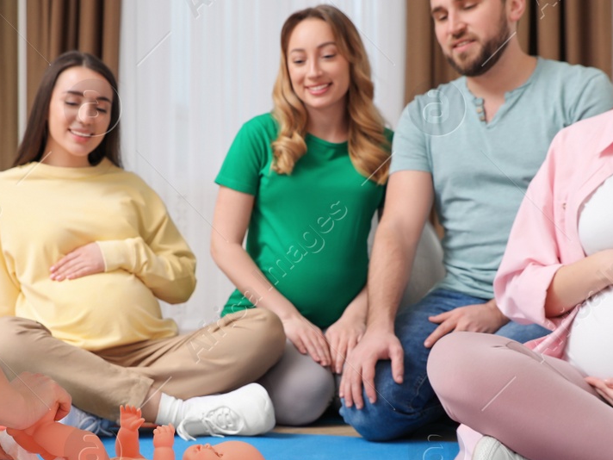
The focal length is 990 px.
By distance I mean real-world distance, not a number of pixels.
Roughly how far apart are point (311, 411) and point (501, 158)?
0.74 m

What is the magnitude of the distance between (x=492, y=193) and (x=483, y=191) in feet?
0.07

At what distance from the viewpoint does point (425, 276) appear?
254cm

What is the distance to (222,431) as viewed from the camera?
2.21 metres

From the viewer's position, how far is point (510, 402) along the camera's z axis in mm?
1482

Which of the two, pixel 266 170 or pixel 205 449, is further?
pixel 266 170

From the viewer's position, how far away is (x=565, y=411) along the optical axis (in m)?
1.47

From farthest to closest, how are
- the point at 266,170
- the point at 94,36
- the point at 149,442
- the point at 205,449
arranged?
the point at 94,36, the point at 266,170, the point at 149,442, the point at 205,449

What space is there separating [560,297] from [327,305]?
3.04ft

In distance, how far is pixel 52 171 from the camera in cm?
249

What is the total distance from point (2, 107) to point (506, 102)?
2.72 metres

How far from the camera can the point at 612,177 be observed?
5.71ft

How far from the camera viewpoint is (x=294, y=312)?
96.5 inches

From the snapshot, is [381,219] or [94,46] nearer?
[381,219]

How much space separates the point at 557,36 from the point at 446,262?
5.88 ft

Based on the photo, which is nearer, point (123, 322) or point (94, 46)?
point (123, 322)

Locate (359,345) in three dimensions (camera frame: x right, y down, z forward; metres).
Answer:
(0.11, 0.25, 2.14)

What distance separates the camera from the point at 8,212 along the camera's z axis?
2.43 m

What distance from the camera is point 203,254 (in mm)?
4411

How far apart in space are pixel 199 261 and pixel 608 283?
2.89 meters

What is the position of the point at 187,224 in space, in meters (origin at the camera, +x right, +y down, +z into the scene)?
(-0.53, -0.02, 4.39)

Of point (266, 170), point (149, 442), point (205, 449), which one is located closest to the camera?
point (205, 449)

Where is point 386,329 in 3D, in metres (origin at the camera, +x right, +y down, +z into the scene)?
(0.17, 0.21, 2.12)
